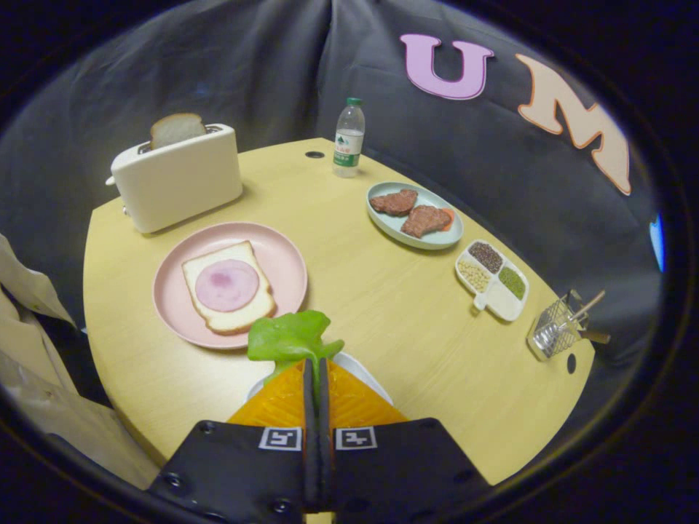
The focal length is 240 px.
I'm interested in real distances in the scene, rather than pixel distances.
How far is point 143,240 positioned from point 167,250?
73mm

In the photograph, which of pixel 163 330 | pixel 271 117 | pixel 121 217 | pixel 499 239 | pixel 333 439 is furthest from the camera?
pixel 271 117

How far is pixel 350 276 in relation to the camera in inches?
13.32

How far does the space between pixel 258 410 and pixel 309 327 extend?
0.094m

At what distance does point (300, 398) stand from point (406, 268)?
302 millimetres

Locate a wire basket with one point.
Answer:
(558, 329)

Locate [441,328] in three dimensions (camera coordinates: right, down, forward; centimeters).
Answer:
(13.0, 10.3, 30.3)

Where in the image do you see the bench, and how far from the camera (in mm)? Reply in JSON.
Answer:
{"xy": [372, 291], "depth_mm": 327}

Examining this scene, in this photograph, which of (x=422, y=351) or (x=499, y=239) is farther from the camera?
(x=499, y=239)

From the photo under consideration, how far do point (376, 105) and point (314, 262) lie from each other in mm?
628

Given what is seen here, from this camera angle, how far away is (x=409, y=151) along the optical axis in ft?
2.064

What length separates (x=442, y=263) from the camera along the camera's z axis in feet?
1.266

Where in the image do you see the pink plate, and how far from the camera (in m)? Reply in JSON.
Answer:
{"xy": [277, 262], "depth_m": 0.306}

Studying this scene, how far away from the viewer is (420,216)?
43.4 cm

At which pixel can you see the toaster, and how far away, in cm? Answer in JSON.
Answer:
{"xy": [179, 178], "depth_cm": 27.5}

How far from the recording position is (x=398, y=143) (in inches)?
24.95

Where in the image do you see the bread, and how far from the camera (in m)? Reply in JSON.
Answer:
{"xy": [241, 309], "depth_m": 0.235}

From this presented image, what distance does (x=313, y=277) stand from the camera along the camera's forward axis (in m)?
0.325

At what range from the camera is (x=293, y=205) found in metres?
0.428

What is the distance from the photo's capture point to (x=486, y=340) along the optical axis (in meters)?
0.297

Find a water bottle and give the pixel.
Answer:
(349, 138)

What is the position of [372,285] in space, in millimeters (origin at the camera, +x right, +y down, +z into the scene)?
(33, 38, 333)

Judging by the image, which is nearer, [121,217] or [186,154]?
[186,154]
